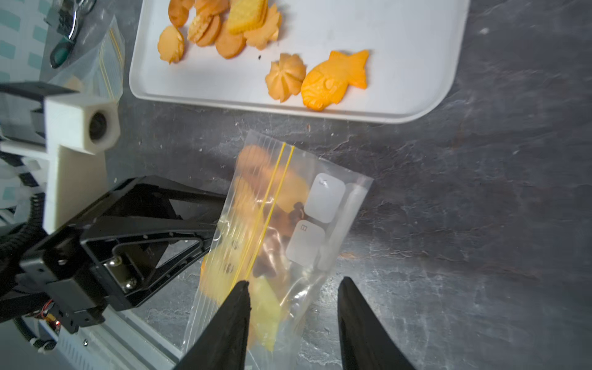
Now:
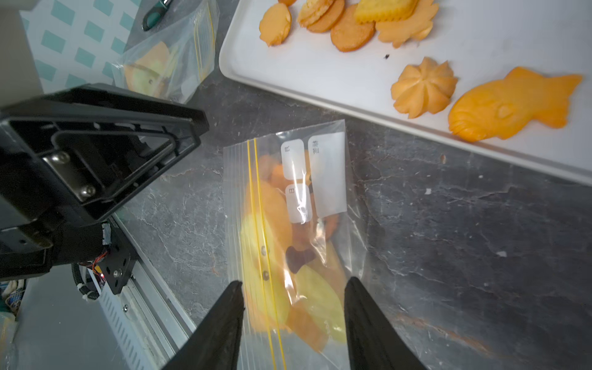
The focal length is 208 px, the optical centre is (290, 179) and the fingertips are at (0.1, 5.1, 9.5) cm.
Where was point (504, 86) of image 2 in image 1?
[325, 66]
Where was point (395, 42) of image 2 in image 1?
[257, 45]
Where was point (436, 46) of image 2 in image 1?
[288, 44]
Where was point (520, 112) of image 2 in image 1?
[338, 82]
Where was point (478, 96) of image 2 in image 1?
[311, 76]
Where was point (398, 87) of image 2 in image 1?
[267, 79]
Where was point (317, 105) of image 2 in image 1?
[218, 106]
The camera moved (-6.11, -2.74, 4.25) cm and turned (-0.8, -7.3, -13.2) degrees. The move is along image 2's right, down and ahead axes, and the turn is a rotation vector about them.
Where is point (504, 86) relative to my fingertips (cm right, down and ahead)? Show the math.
In image 1: (325, 66)
Lens distortion: small
Without the rotation = (325, 66) rotated by (0.8, 7.3, 13.2) degrees = (380, 72)
Disparity in x = 380 - 504 = -124 px
Pixels from centre = 380 - 290 = 90 px
Depth = (focal length · move right - pixels from centre · move ahead) / disparity = (208 · (-6.11) - 90 · 4.25) / (-124) = (-1270.88 - 382.5) / (-124) = -1653.38 / (-124) = 13.3 cm
Right of the camera ≈ 13.8 cm
Down from the camera ≈ -5.5 cm
Offset = (right, down, depth) - fingertips = (13.8, -5.5, 13.3) - (0.1, 5.1, 9.5) = (13.7, -10.6, 3.8) cm
If I closed now, would that point be between the fingertips? no
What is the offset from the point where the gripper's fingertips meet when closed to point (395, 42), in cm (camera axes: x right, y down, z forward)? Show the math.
In image 1: (257, 45)
Lens distortion: small
Without the rotation = (257, 45) rotated by (0.8, 7.3, 13.2) degrees = (315, 40)
Disparity in x = 315 - 395 = -80 px
Pixels from centre = 315 - 290 = 25 px
Depth = (focal length · move right - pixels from centre · move ahead) / disparity = (208 · (-6.11) - 25 · 4.25) / (-80) = (-1270.88 - 106.25) / (-80) = -1377.13 / (-80) = 17.2 cm
Right of the camera ≈ 8.7 cm
Down from the camera ≈ -10.6 cm
Offset = (right, down, depth) - fingertips = (8.7, -10.6, 17.2) - (0.1, 5.1, 9.5) = (8.6, -15.7, 7.7) cm
If I closed now, would that point be between the fingertips? no
